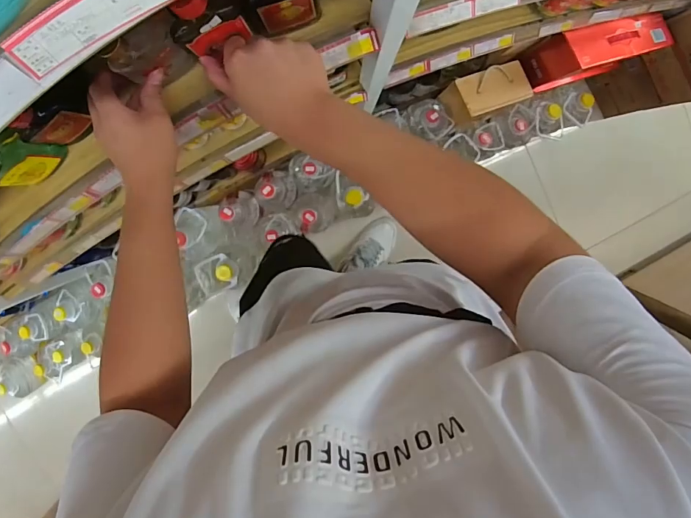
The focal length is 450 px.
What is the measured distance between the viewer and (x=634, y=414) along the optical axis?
0.190 metres

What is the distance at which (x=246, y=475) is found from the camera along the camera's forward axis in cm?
21.5

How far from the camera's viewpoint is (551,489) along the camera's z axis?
0.170m

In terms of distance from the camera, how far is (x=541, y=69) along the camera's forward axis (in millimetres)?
1038

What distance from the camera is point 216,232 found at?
1.361 metres

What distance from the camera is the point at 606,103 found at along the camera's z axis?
1.333 meters

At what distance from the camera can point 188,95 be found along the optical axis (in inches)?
17.72

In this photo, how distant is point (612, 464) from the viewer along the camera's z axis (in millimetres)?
170

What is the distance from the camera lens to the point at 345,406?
0.857ft

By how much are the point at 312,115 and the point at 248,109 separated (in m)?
0.062

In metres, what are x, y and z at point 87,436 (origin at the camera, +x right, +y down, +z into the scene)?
(-0.212, 0.142, 0.308)

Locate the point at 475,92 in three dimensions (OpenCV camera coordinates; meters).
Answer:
(0.333, -0.426, 1.059)

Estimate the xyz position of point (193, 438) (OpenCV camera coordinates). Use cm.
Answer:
(-9.3, 10.9, 25.2)
